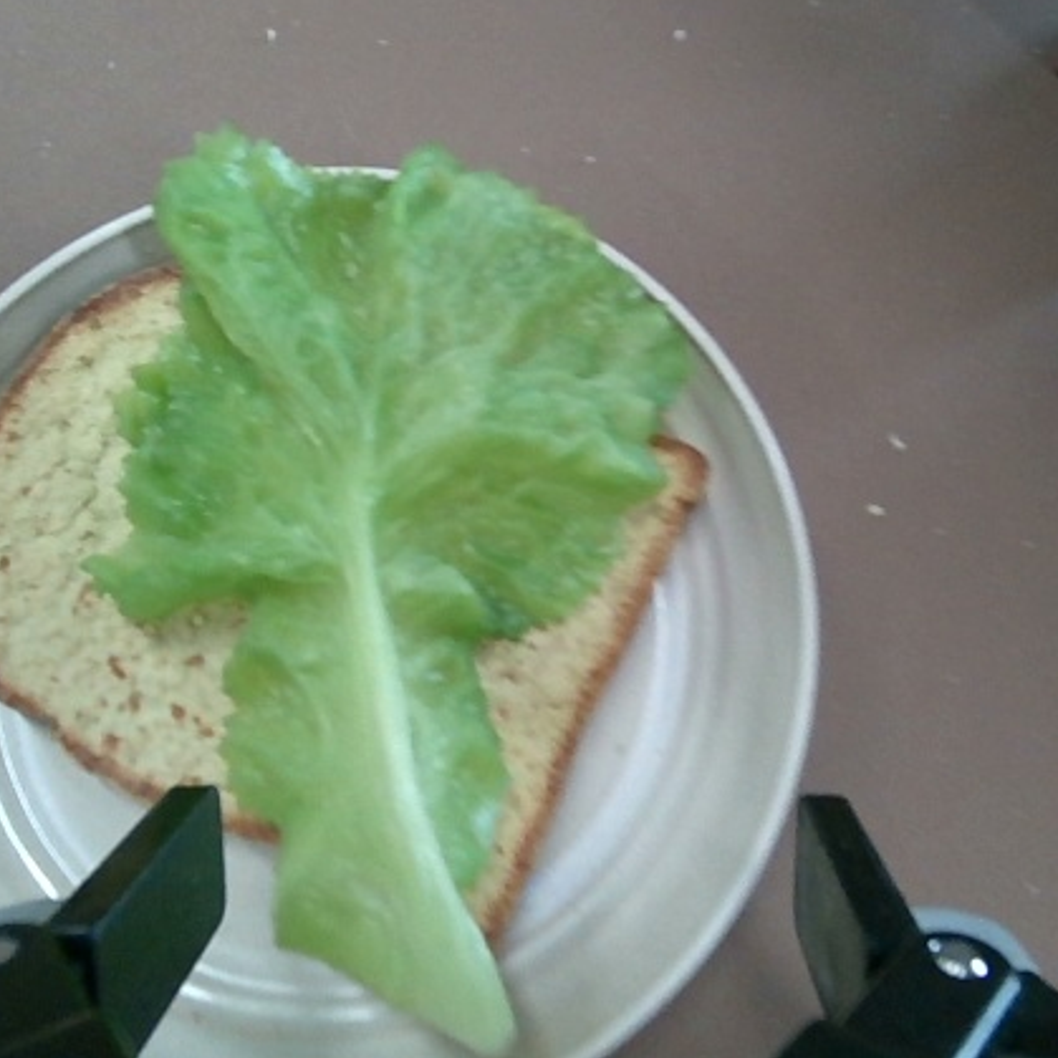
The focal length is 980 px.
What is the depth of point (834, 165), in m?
0.269
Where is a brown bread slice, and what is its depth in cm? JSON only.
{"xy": [130, 695], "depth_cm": 19.3}
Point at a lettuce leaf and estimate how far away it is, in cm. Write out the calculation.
Location: (392, 422)
Opposite edges: (277, 824), (458, 164)
Span in pixels = √((458 − 277)² + (824 − 164)²) = 684 px
Actual span ≈ 14.0 cm
Distance = focal length × actual span / span in pixels = 980 × 14.0 / 684 = 20.1 cm
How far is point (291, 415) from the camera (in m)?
0.187
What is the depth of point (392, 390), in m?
0.190
